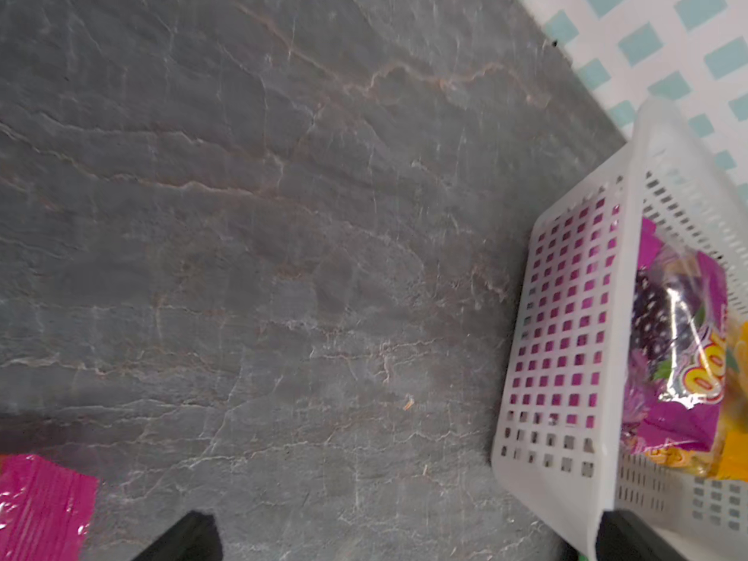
Input: Would the hand remain short of the white basket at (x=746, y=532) following a 16 in forward move along its axis? Write 1 for yes and 0 for no.
Output: 0
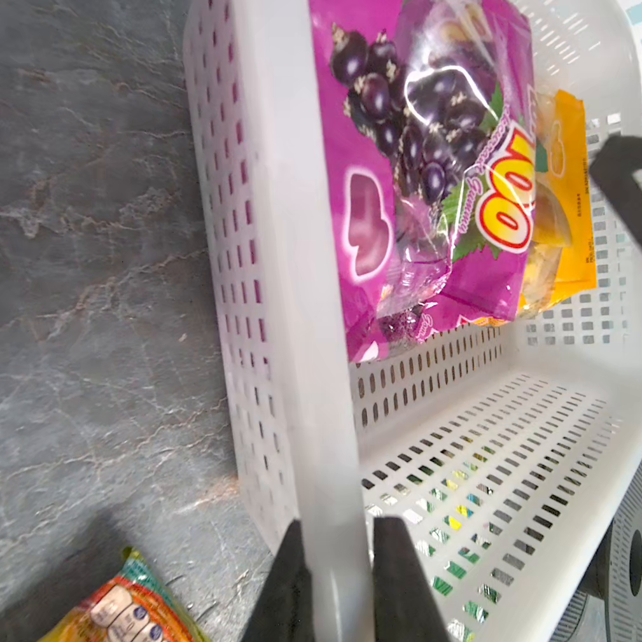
Input: Would the hand remain short of the purple candy bag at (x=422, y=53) following a 8 in forward move along its axis? Write 1 for yes and 0 for no.
Output: 0
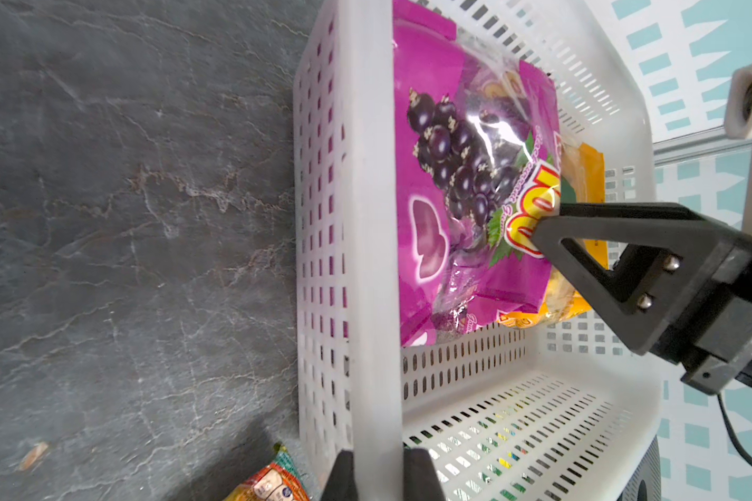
Input: Would the hand remain short of the white basket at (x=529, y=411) following a 3 in forward move along its axis? Write 1 for yes and 0 for no.
Output: 1
